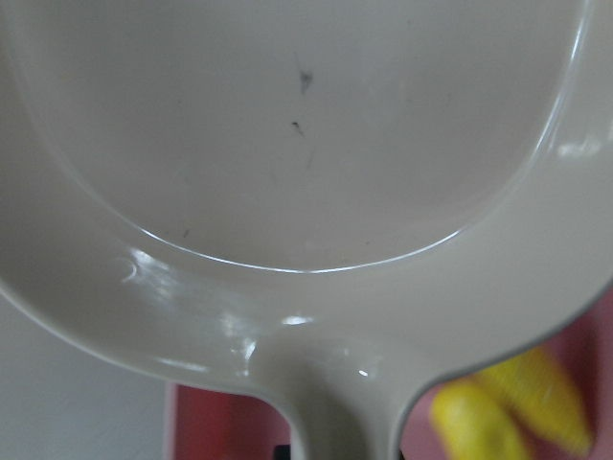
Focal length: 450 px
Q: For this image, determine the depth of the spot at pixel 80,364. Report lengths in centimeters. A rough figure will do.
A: Roughly 43 centimetres.
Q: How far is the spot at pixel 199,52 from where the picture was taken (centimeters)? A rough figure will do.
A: Roughly 17 centimetres.
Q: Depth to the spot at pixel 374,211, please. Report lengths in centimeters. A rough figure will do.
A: Roughly 18 centimetres.
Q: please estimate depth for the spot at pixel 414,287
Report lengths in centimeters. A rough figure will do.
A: Roughly 16 centimetres.
